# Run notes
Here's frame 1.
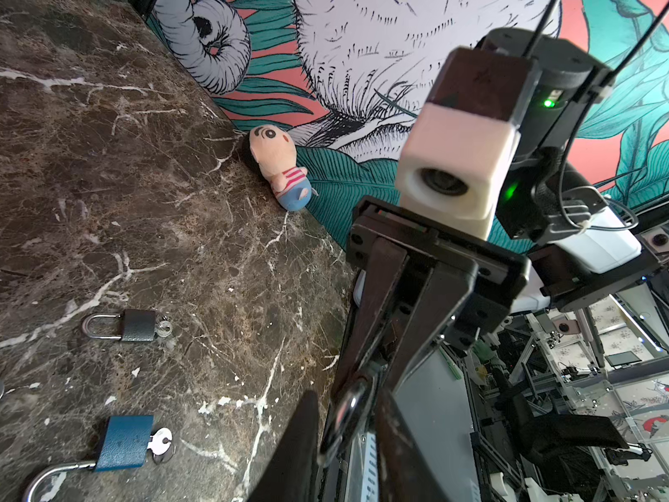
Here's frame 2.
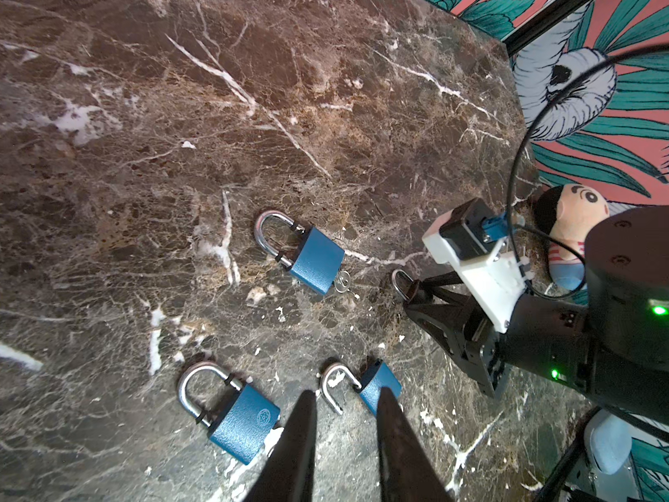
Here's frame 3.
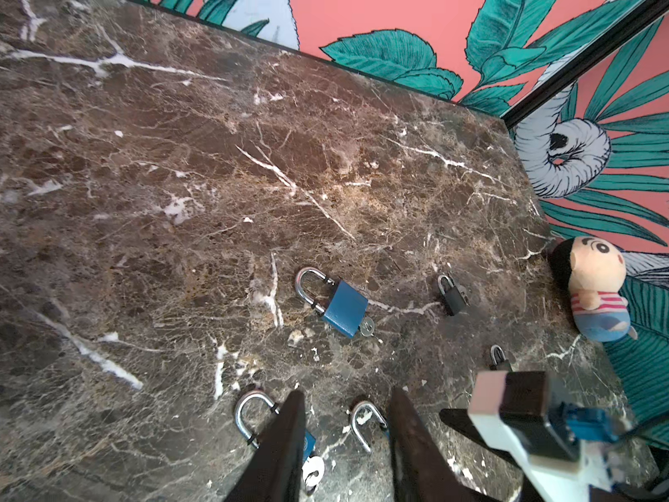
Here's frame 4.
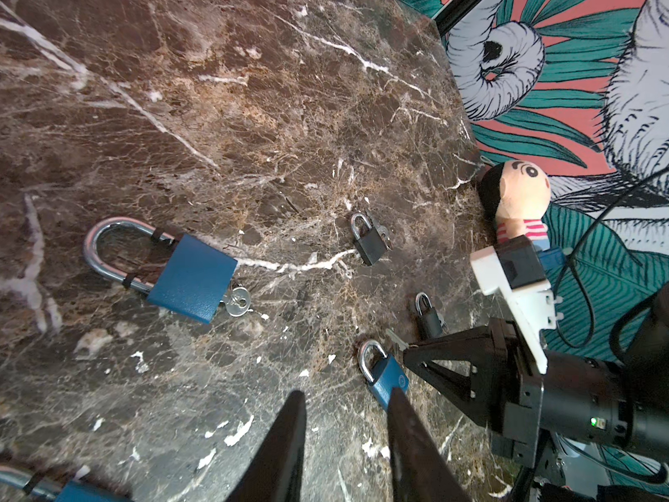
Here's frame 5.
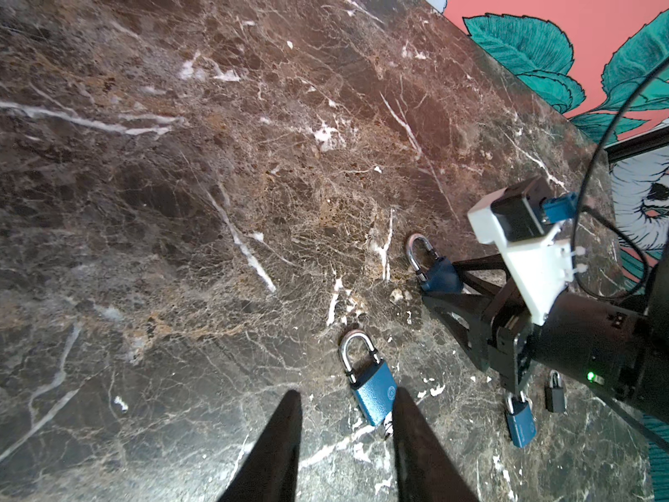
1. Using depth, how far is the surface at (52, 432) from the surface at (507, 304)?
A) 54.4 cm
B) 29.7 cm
B
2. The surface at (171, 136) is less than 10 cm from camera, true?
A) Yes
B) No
B
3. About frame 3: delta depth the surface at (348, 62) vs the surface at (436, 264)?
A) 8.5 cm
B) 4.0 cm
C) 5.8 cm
A
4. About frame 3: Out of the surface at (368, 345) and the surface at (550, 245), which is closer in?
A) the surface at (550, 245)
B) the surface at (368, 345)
B
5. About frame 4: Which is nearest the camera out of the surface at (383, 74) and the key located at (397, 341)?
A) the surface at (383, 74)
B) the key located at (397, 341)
B
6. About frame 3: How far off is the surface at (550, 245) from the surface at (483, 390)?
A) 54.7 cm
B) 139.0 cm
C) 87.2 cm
A
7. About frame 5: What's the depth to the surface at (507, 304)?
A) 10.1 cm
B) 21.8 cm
B
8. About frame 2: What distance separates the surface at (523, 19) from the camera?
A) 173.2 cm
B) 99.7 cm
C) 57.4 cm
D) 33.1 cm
C
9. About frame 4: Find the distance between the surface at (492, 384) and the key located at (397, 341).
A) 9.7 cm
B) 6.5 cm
A
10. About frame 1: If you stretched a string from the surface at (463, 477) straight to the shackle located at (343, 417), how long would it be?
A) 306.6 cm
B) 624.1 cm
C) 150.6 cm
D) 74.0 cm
D
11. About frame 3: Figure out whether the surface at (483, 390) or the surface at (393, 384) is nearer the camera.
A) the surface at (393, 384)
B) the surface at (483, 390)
B
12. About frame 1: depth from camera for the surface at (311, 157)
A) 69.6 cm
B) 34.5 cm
A
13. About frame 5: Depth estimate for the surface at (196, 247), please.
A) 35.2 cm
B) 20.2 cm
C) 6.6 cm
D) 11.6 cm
B
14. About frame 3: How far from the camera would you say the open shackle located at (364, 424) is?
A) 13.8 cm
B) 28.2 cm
B
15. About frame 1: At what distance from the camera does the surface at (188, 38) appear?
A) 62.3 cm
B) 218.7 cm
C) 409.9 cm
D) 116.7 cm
A
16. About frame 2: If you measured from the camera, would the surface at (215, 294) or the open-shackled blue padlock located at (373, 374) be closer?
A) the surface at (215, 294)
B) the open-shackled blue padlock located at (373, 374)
A
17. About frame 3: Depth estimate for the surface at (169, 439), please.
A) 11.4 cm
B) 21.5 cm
B
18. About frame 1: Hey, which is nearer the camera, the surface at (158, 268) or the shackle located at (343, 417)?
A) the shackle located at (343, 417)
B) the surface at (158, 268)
A
